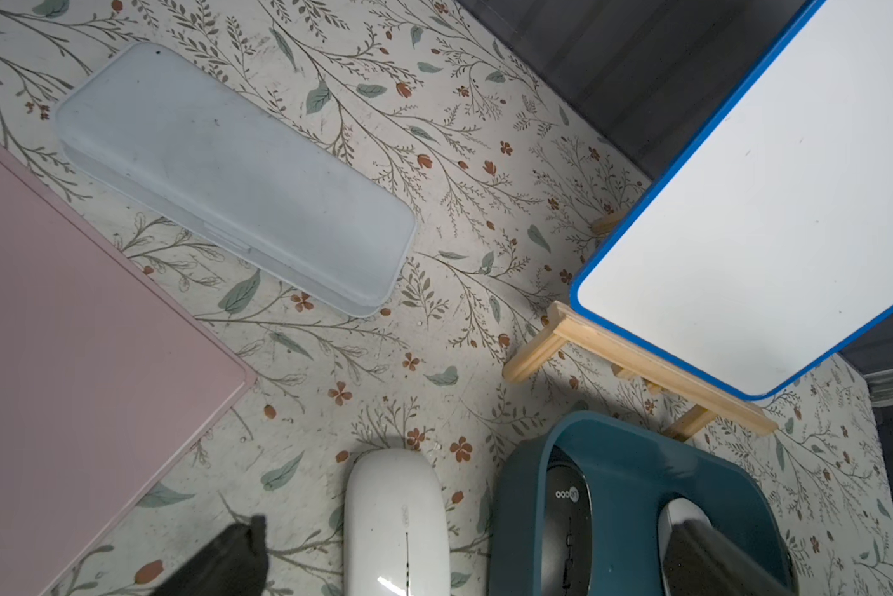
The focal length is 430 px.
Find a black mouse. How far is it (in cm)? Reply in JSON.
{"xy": [568, 503], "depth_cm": 29.2}
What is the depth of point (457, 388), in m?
0.319
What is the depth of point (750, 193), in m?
0.243
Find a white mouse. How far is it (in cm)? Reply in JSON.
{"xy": [395, 527], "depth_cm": 23.3}
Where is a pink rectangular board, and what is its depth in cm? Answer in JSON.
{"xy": [39, 382], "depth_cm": 20.4}
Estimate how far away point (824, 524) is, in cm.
49.4
